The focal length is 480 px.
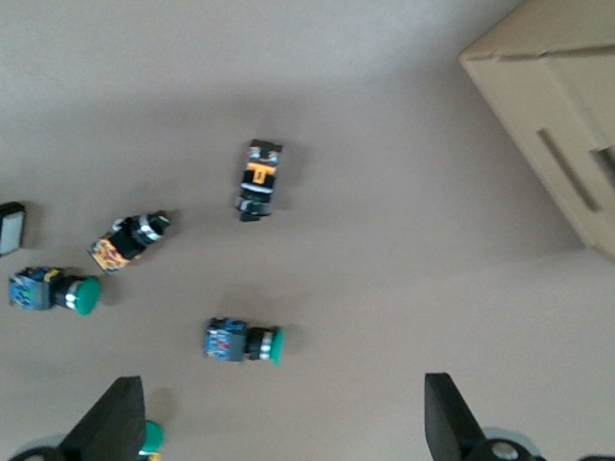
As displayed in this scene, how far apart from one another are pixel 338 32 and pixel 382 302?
0.273 meters

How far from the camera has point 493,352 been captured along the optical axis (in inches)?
20.77

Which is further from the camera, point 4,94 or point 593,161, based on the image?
point 4,94

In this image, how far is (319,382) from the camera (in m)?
0.542

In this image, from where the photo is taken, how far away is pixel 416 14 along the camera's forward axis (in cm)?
41.4

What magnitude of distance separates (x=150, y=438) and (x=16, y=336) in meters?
0.182

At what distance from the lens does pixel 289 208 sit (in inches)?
18.69

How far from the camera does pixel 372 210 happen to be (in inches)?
18.70

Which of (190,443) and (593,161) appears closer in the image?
(593,161)

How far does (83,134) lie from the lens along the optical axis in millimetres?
453

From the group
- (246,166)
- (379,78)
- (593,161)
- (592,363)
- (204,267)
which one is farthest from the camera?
(592,363)

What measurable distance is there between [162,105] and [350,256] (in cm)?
23.4

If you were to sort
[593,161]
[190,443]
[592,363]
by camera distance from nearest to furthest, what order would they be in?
1. [593,161]
2. [592,363]
3. [190,443]

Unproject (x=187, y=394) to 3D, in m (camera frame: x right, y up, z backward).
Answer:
(-0.136, -0.185, -0.549)

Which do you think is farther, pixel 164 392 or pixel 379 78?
pixel 164 392

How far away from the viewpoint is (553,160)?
0.390 metres

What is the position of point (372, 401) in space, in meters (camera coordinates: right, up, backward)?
(0.074, -0.193, -0.549)

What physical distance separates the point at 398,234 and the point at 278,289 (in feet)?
0.449

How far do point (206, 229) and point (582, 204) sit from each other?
34.9cm

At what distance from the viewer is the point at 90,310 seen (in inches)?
19.34

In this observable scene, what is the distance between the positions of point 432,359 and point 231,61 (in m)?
0.375

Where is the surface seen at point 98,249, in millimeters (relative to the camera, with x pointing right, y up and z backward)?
(-202, -18, -464)

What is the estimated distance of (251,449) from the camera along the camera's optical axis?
0.573 m
